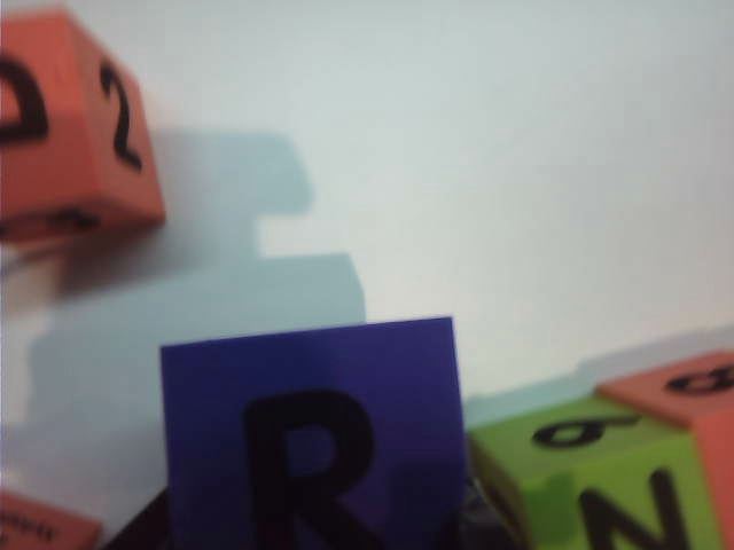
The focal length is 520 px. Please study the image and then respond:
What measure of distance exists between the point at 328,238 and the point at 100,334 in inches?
3.23

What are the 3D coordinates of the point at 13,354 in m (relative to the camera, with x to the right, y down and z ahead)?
(-0.120, 0.026, 0.172)

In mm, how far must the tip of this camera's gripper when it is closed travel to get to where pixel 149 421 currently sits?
104

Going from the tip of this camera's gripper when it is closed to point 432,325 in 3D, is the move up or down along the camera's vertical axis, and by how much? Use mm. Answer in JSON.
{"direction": "up", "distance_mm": 29}

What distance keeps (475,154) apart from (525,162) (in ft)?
0.06

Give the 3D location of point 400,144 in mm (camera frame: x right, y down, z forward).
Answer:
(9, -47, 186)

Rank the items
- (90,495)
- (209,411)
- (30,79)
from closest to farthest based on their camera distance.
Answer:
(209,411)
(30,79)
(90,495)

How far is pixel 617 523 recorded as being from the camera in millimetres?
134

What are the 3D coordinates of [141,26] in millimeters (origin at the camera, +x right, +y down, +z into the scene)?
(-81, -87, 181)

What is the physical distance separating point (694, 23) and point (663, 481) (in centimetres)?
17.0

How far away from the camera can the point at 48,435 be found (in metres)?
0.17

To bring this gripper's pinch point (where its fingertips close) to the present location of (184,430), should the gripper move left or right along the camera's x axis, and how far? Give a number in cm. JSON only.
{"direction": "left", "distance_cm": 2.1}

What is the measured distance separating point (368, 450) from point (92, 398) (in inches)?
5.00

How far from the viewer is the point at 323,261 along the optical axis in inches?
7.15

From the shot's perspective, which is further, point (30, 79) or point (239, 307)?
point (239, 307)

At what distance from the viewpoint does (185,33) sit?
182mm

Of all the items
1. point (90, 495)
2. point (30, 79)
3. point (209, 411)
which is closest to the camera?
point (209, 411)

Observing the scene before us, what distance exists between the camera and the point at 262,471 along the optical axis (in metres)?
0.08

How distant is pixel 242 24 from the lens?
18.4 centimetres

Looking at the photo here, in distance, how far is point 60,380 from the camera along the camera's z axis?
173 mm

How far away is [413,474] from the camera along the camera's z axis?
3.48 inches

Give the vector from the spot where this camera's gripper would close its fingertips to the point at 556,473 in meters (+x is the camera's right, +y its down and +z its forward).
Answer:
(0.055, 0.013, 0.039)

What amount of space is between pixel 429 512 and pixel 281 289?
10.7 cm

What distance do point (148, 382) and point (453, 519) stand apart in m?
0.12

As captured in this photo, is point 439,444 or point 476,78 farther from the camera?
point 476,78

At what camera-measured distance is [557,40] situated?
194 millimetres

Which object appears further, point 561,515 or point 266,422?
point 561,515
